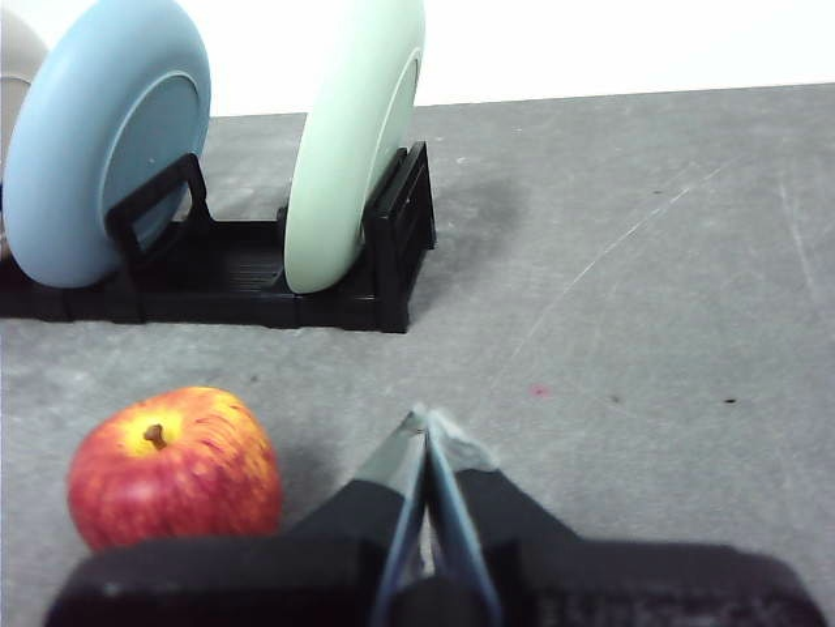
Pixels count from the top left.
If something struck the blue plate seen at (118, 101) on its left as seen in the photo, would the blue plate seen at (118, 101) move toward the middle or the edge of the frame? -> the middle
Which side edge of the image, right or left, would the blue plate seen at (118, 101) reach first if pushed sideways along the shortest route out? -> left
